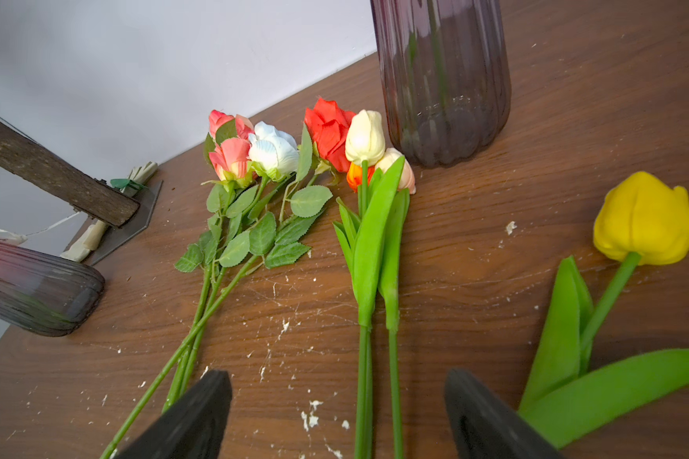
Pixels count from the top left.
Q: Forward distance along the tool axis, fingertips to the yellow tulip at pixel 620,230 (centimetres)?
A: 6.3 cm
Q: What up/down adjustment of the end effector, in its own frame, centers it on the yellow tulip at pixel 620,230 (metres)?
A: up: 0.029 m
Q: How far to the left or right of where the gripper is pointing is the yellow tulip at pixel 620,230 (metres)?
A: right: 0.148 m
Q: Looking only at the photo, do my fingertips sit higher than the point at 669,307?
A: no
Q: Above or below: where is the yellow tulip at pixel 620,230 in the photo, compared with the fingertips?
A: above
